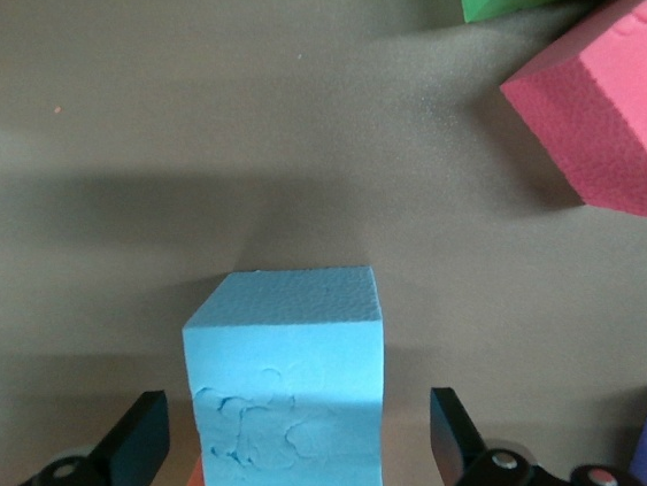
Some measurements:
<question>Which has more distance from the camera: the blue block at <287, 383> or the surface at <180, 326>?</question>
<answer>the surface at <180, 326></answer>
<question>When you look at this photo, can you tell me which of the two, the surface at <232, 377> or the surface at <523, 341>, is positioned farther away from the camera that took it?</question>
<answer>the surface at <523, 341></answer>
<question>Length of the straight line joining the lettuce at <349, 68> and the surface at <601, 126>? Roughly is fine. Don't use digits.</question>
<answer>no lettuce visible</answer>
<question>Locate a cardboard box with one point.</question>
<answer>not in view</answer>
